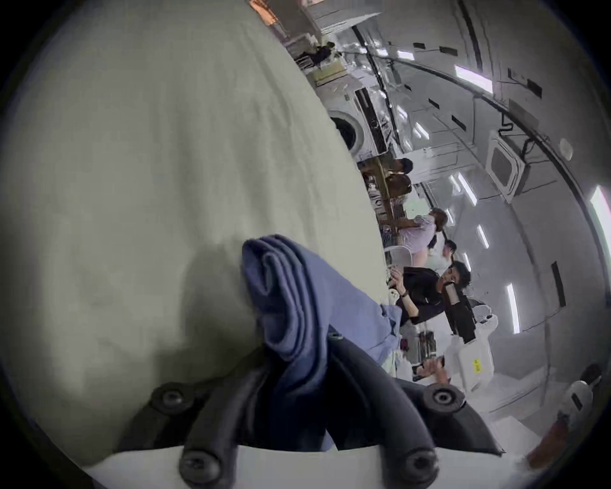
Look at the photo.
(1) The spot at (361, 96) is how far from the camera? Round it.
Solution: Around 89 cm
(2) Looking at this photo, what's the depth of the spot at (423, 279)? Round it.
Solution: Around 122 cm
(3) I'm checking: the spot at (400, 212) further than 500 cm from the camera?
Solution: Nope
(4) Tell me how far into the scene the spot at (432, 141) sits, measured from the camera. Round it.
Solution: Around 525 cm
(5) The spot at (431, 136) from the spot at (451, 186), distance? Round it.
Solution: Around 218 cm
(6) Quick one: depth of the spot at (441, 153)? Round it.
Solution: Around 489 cm
